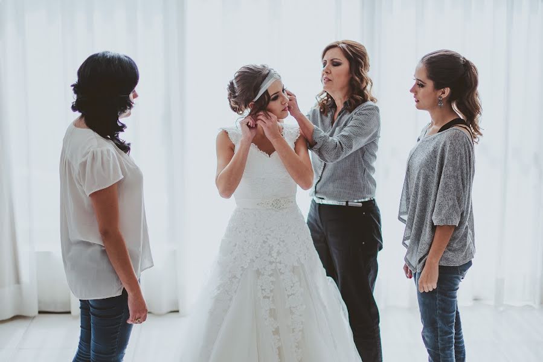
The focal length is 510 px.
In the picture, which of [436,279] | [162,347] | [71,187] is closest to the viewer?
[71,187]

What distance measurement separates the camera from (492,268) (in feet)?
11.2

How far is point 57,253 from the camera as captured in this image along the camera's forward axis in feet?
10.6

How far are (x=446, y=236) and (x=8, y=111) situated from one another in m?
2.62

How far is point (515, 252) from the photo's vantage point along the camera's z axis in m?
3.39

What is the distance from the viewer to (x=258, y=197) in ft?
6.48

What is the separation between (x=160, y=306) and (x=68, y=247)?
69.2 inches

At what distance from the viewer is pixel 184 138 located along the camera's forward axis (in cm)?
311

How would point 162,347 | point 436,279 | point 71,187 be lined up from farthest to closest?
point 162,347 > point 436,279 > point 71,187

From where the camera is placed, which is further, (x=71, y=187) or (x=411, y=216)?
(x=411, y=216)

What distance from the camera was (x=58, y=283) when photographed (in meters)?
3.25

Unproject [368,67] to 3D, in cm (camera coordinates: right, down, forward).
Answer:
(44, -51, 227)

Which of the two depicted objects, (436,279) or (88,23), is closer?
(436,279)

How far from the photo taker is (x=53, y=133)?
10.2 ft

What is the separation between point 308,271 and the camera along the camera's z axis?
1.97 meters

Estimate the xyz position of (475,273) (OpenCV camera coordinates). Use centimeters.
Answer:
(137, 62, 341)

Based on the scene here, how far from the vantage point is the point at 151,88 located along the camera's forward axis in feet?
10.2

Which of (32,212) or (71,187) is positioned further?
(32,212)

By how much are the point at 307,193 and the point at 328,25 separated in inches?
41.1

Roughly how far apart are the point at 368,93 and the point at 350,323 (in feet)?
3.35

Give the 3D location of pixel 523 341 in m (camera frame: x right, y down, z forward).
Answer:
(1.43, 0.91, 2.87)

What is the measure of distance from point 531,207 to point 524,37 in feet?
3.60

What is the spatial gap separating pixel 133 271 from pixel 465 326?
230 cm
